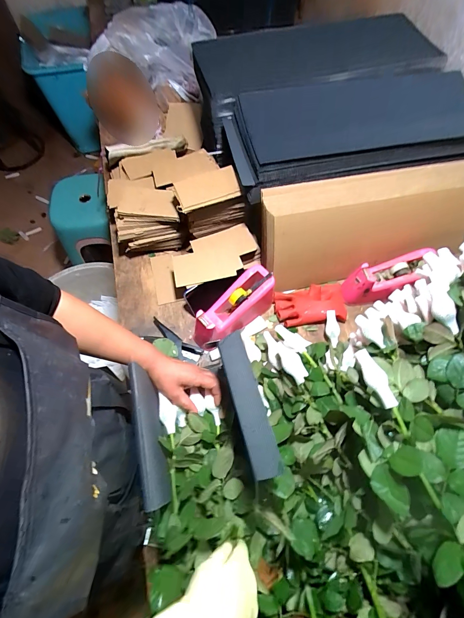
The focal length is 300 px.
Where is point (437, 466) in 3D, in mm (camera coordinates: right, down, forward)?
(271, 207, 395)

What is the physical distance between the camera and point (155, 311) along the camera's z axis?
0.724m

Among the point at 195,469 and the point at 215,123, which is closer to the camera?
the point at 195,469

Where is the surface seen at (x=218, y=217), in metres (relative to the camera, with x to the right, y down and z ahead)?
(-0.032, -0.212, 0.694)

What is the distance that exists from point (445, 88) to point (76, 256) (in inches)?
56.33

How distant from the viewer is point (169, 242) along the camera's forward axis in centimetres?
76.5

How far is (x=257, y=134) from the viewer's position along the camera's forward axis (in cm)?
103.4

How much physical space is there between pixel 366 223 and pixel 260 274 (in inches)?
9.75

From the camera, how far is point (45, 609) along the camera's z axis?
0.686ft

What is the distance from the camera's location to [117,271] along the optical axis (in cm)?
76.3

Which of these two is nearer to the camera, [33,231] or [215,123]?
[215,123]

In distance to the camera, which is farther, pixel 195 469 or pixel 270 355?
pixel 270 355

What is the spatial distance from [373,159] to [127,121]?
894mm

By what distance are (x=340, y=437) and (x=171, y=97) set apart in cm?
111.1

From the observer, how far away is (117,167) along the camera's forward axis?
888 millimetres

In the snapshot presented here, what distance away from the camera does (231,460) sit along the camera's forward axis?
50.1cm

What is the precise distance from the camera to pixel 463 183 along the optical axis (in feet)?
2.121

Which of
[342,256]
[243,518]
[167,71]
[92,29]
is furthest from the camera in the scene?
[92,29]

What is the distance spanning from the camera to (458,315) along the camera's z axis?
0.440 meters

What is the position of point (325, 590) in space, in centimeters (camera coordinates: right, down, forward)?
(14.4, 43.1, 46.1)

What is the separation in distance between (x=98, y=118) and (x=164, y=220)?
76.5cm

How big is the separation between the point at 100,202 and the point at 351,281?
3.511ft

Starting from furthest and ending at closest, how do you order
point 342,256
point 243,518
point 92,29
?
point 92,29, point 342,256, point 243,518
